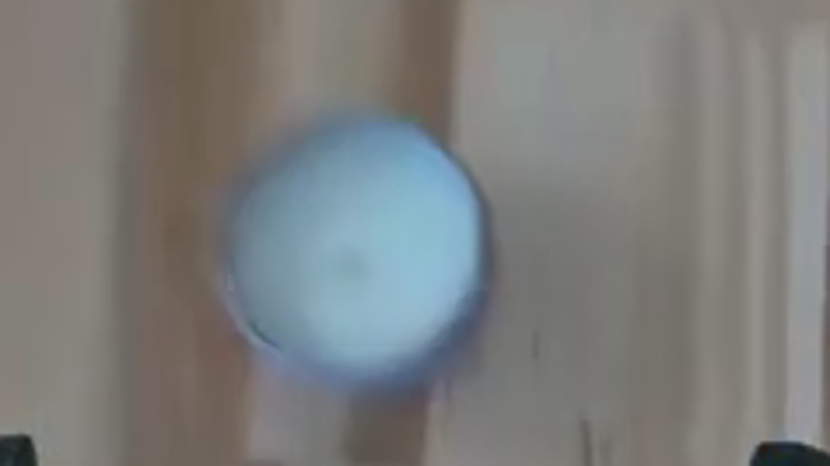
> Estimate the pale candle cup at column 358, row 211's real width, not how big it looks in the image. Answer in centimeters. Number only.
5.8
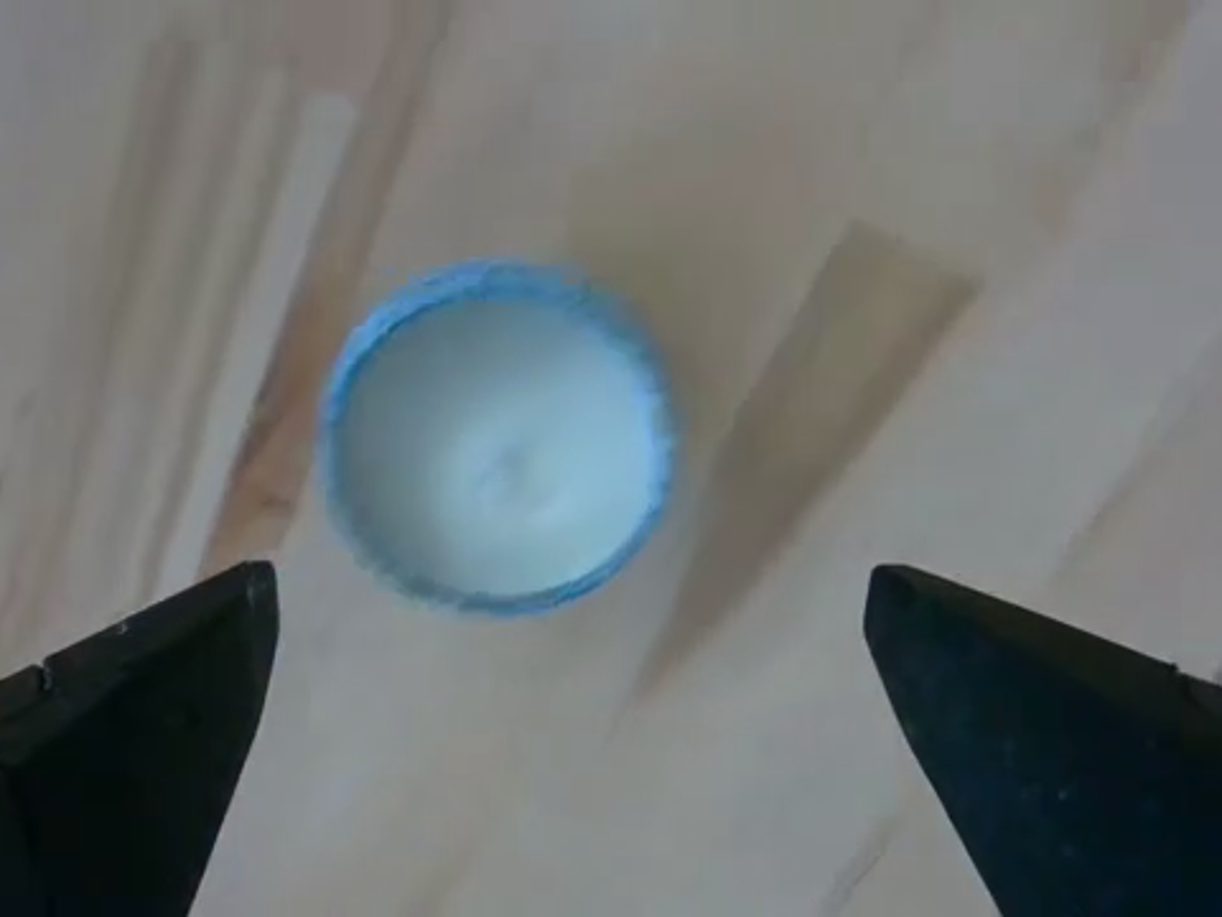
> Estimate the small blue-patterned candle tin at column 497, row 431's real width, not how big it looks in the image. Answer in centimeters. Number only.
6.5
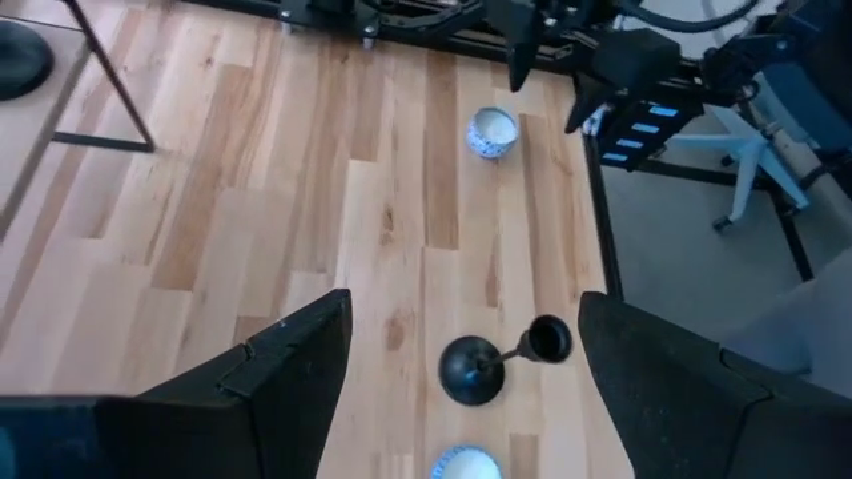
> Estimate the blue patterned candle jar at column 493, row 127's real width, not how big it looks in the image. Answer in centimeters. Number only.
6.2
